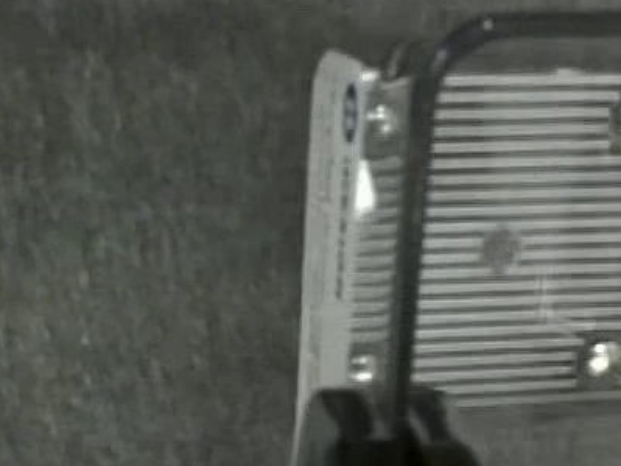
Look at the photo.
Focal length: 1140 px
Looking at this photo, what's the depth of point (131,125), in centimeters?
Somewhere near 22.0 cm.

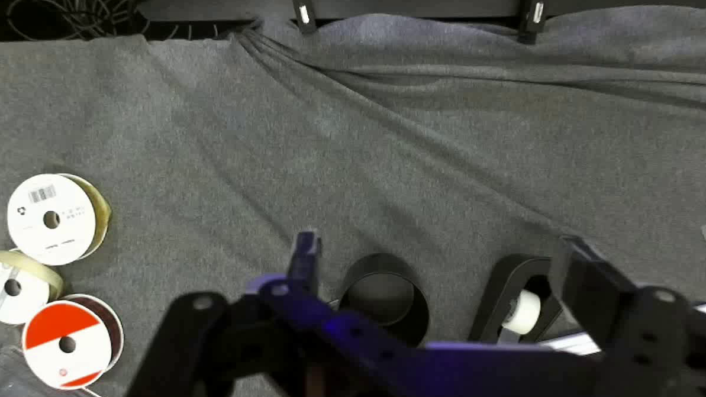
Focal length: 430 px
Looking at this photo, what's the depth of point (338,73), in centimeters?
Somewhere near 46.7 cm.

